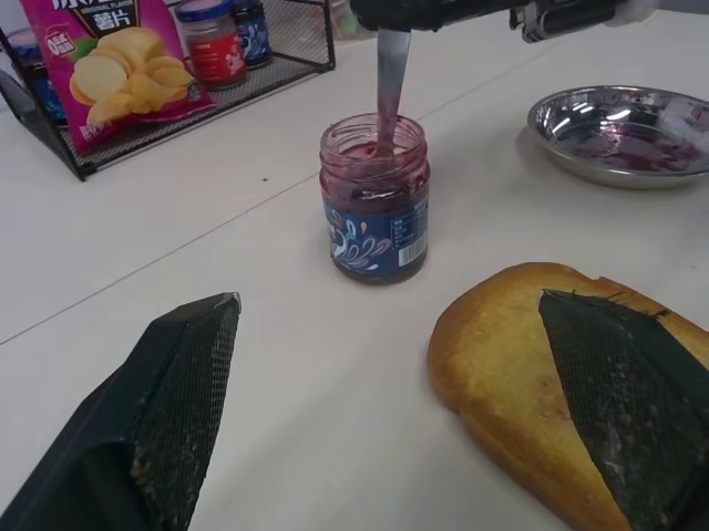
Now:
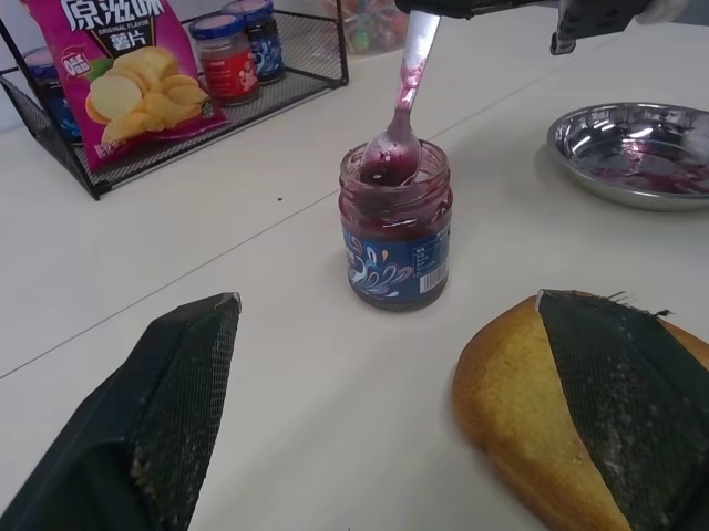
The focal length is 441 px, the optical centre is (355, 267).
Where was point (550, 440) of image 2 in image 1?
[518, 399]
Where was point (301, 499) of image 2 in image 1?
[281, 459]
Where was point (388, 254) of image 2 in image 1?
[367, 227]
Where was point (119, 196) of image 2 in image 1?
[105, 177]
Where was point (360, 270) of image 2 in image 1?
[340, 243]
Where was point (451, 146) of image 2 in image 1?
[433, 128]
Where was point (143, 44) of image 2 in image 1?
[127, 25]
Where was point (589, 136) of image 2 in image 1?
[569, 118]
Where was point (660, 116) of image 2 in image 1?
[637, 98]
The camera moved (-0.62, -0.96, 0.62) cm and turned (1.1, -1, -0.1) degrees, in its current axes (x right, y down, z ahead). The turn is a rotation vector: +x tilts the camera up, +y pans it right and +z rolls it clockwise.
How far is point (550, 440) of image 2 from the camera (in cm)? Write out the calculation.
Same point in image 1: (518, 399)
Lens distortion: small
Corrected for the turn = (518, 399) rotated by (-1.1, 1, 0.1) degrees = (528, 409)
Shift in y = 409 - 440 = -31 px
Pixels from centre = 409 - 267 = 142 px
Depth = (focal length * move down - pixels from centre * move ahead) / shift = (441 * (-0.96) - 142 * 0.62) / (-31) = (-423.36 - 88.04) / (-31) = -511.4 / (-31) = 16.5 cm
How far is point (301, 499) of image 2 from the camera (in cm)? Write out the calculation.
Same point in image 1: (281, 459)
Lens distortion: small
Corrected for the turn = (281, 459) rotated by (-1.1, 1, 0.1) degrees = (288, 468)
Shift in y = 468 - 499 = -31 px
Pixels from centre = 468 - 267 = 201 px
Depth = (focal length * move down - pixels from centre * move ahead) / shift = (441 * (-0.96) - 201 * 0.62) / (-31) = (-423.36 - 124.62) / (-31) = -547.98 / (-31) = 17.7 cm
